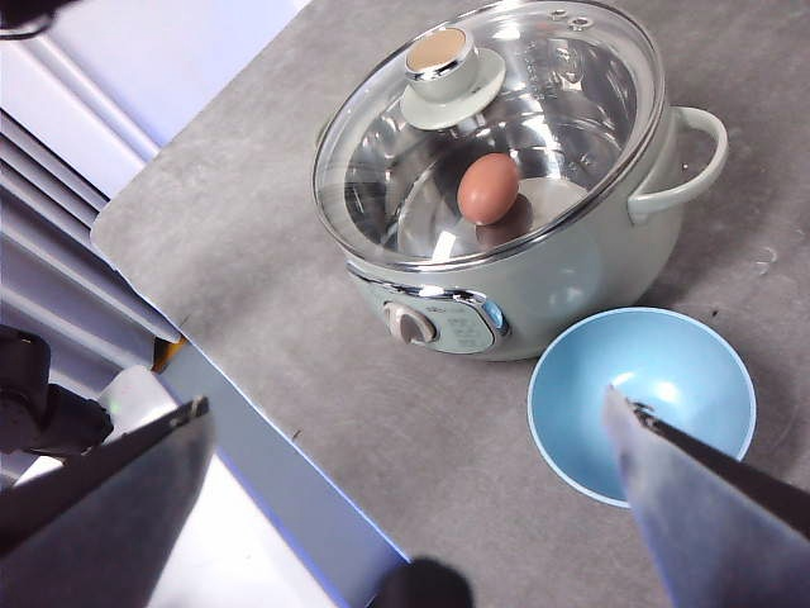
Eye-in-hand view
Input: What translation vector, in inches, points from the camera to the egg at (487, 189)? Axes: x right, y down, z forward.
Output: [2.1, -3.2, 16.3]
